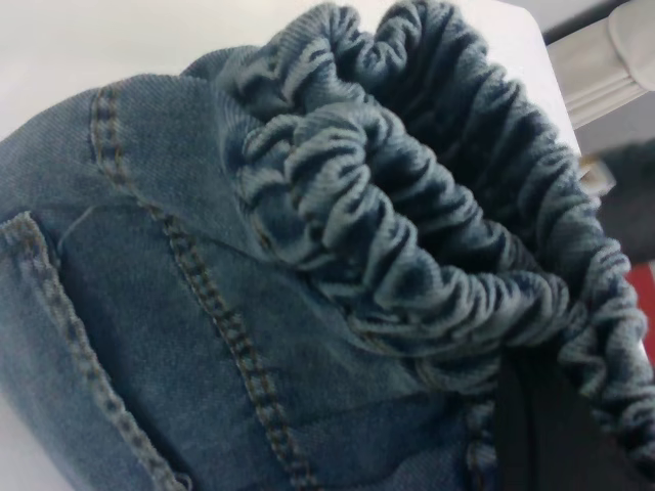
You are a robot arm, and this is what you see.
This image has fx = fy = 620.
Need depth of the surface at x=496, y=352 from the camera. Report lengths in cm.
12.0 cm from the camera.
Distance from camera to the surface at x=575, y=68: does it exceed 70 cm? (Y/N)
Y
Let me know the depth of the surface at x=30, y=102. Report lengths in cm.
35.3 cm from the camera.
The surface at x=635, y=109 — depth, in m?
The depth is 1.340 m.
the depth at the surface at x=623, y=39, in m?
1.114 m, roughly.
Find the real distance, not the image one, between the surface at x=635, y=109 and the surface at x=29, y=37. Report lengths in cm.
roughly 128.2 cm
